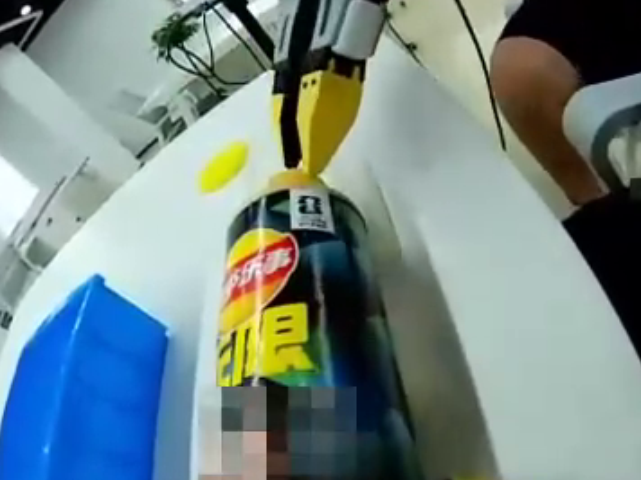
(1) What distance separates the dark chip can seen at (x=314, y=391) from the camera? No need to be exact.
Solution: 9 centimeters
(2) I need the actual distance from the dark chip can seen at (x=314, y=391) to the lid seen at (x=222, y=166), not the on-screen one. No need to be exact.
Solution: 36 centimeters
(3) What's the 3D distance the blue box seen at (x=74, y=426) to point (x=315, y=391)? No need to be exact.
Solution: 16 centimeters
(4) Which is closest to the camera between the blue box seen at (x=74, y=426) and the lid seen at (x=222, y=166)?
Solution: The blue box
(5) Which has the lower depth value, point (x=315, y=391) or point (x=564, y=333)?
Solution: Point (x=315, y=391)
(6) Taking depth into account, what's the distance between point (x=135, y=207) and point (x=69, y=144)? No need to be exact.
Solution: 385 centimeters
(7) ok so point (x=305, y=151) and point (x=69, y=144), which one is further away from the camera in this shot
Solution: Point (x=69, y=144)
